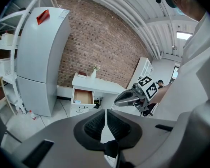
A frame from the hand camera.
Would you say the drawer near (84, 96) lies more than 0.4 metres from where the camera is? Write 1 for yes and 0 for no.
1
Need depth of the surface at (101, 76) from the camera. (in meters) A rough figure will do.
1.6
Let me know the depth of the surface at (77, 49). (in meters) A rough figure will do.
1.0
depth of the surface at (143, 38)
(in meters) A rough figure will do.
1.5
